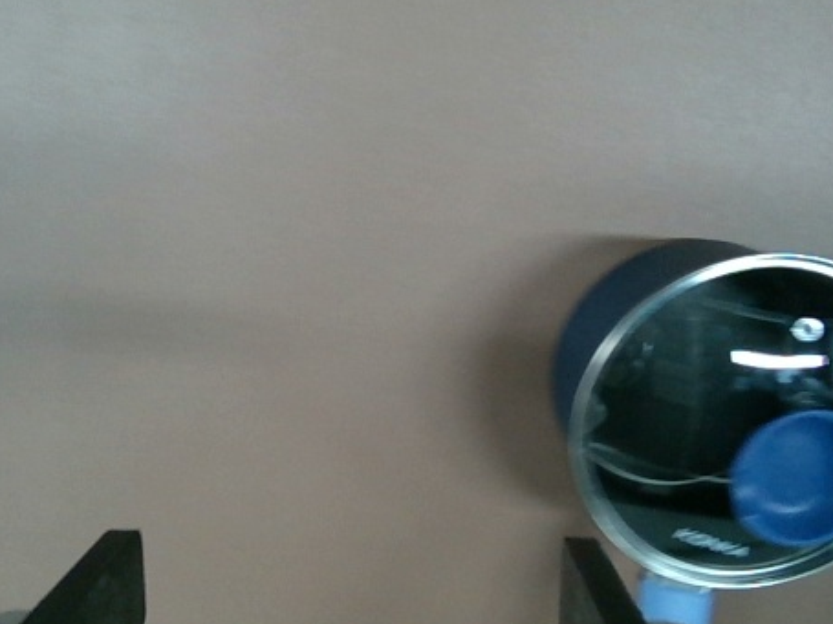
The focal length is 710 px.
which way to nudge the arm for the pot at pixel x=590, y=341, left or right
right
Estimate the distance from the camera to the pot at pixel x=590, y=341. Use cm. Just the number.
34.5
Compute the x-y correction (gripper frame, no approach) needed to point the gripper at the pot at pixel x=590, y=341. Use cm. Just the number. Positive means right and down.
[10.4, -3.0]
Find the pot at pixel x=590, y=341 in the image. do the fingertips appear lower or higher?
lower
